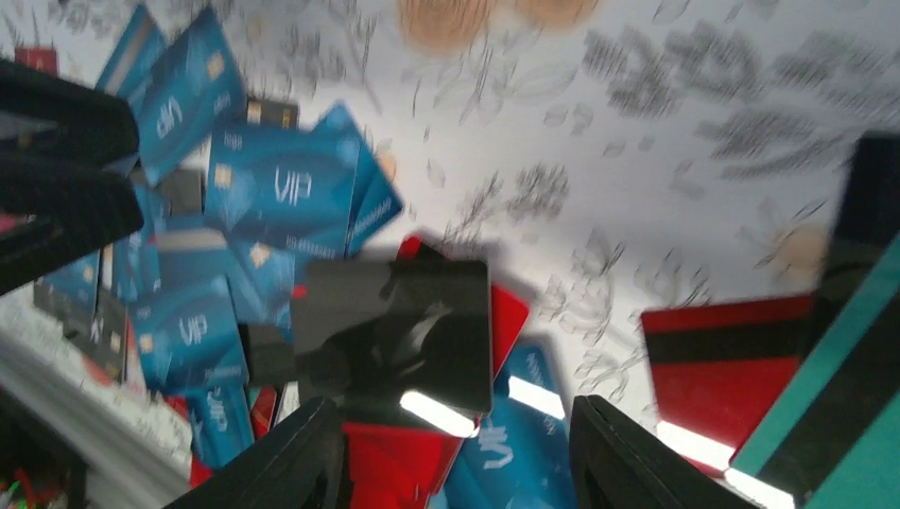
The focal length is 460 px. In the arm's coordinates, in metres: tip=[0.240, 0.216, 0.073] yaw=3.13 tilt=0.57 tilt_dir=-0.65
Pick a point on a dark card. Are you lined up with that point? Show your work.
Dark card: pixel (388, 317)
Where the gripper would land: (555, 337)
Offset right in the picture ≈ -0.060 m
Offset up in the picture ≈ 0.003 m
Picture right, in the arm's axes = (cos(yaw), sin(yaw)) = (cos(3.13), sin(3.13)) = (-1.000, 0.012)
Picture up, in the arm's axes = (-sin(yaw), cos(yaw)) = (-0.012, -1.000)
Move = offset right * picture right + offset up * picture up = -0.060 * (-1.000, 0.012) + 0.003 * (-0.012, -1.000) = (0.060, -0.004) m
Target = tip + move = (0.240, 0.216) + (0.060, -0.004) = (0.300, 0.212) m
Distance to move = sqrt(0.060^2 + (-0.004)^2) = 0.060 m
Lined up (within 0.02 m)? 0.060 >= 0.02, so no
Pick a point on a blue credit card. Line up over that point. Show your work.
Blue credit card: pixel (183, 317)
Where the gripper would land: (555, 337)
Offset right in the picture ≈ -0.193 m
Offset up in the picture ≈ -0.010 m (as if seen from straight overhead; perspective puts the point's pixel above the landing spot)
Picture right, in the arm's axes = (cos(yaw), sin(yaw)) = (cos(3.13), sin(3.13)) = (-1.000, 0.012)
Picture up, in the arm's axes = (-sin(yaw), cos(yaw)) = (-0.012, -1.000)
Move = offset right * picture right + offset up * picture up = -0.193 * (-1.000, 0.012) + (-0.010) * (-0.012, -1.000) = (0.193, 0.008) m
Target = tip + move = (0.240, 0.216) + (0.193, 0.008) = (0.433, 0.224) m
Distance to move = sqrt(0.193^2 + 0.008^2) = 0.193 m
Lined up before the move (within 0.02 m)? 0.193 >= 0.02, so no
